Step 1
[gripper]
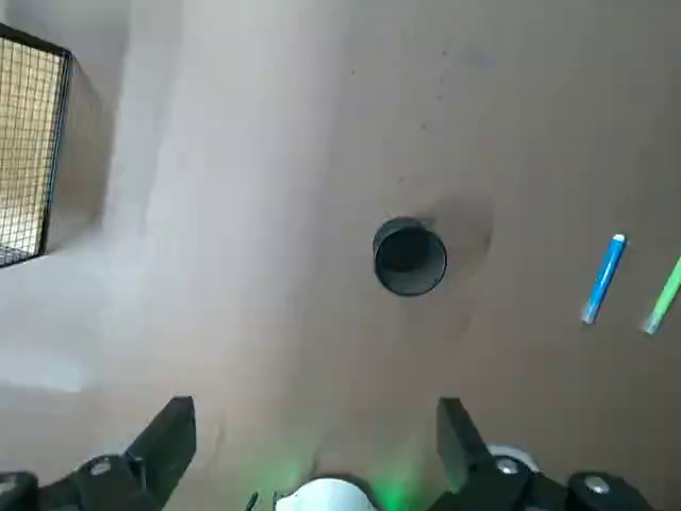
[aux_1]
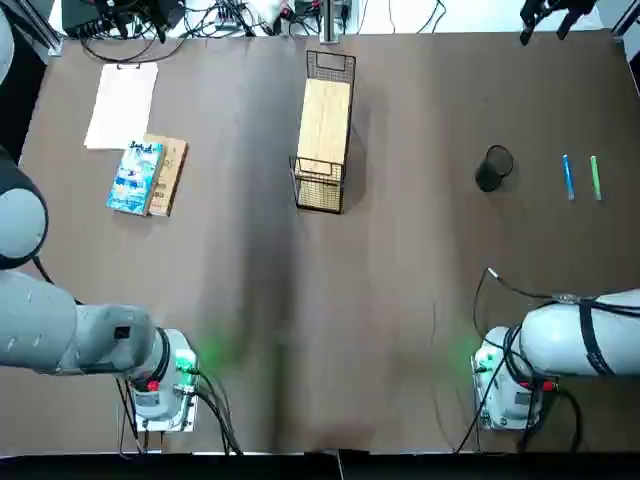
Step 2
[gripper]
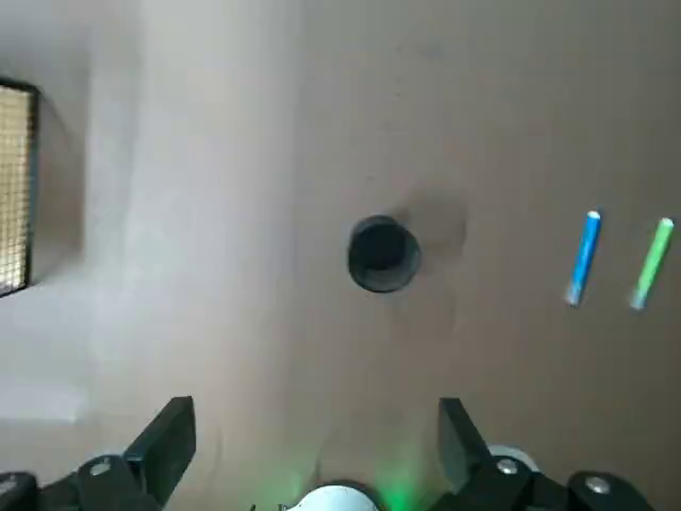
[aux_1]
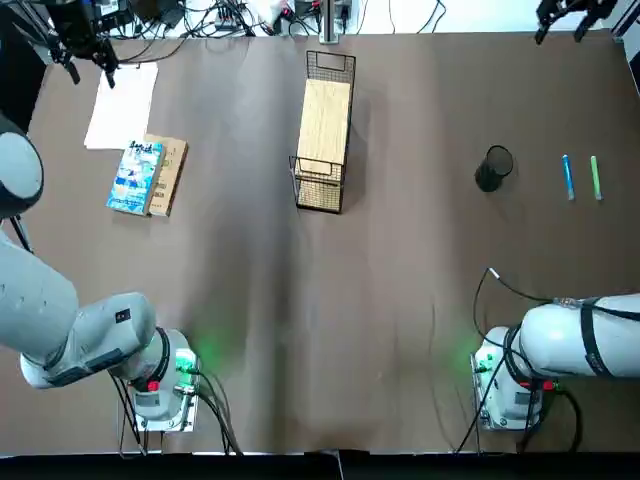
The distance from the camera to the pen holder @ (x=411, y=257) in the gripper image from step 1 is 59 centimeters.
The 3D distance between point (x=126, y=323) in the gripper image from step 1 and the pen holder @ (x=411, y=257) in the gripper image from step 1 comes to 45 centimeters.
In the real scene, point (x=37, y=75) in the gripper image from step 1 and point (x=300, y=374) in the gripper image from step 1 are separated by 56 centimeters, point to point.
